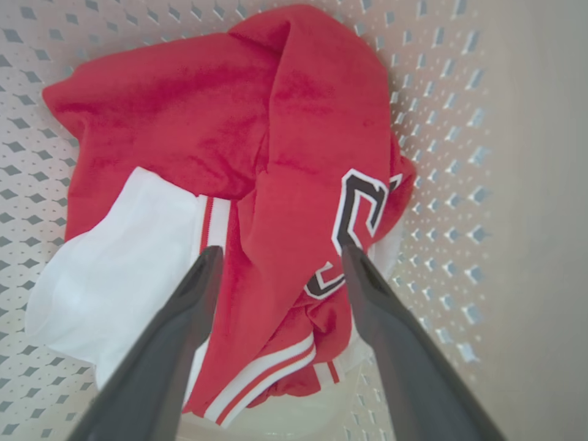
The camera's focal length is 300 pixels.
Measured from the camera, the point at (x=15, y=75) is 5.5 inches away.
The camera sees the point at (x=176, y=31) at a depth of 6.3 inches.
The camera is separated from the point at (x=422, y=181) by 5.6 inches.
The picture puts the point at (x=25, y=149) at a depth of 6.1 inches.
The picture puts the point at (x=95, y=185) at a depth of 7.2 inches.
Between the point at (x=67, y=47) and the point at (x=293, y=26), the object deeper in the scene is the point at (x=67, y=47).
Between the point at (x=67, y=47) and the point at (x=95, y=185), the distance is 3.1 inches.
